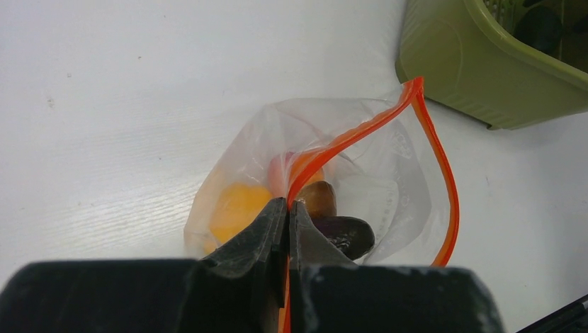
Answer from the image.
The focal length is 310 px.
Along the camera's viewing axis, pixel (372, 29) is 46.4 centimeters out.
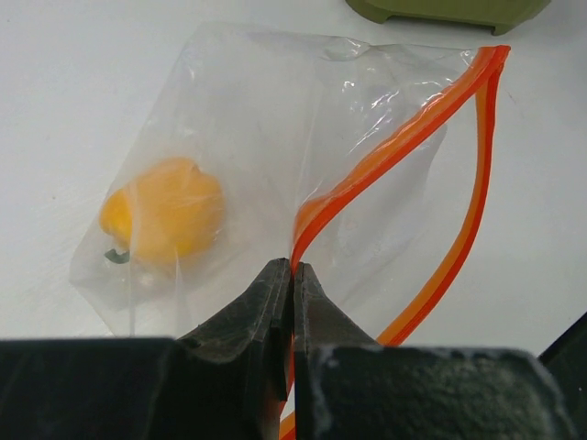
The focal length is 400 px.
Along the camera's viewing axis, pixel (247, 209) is 36.8 centimeters out.
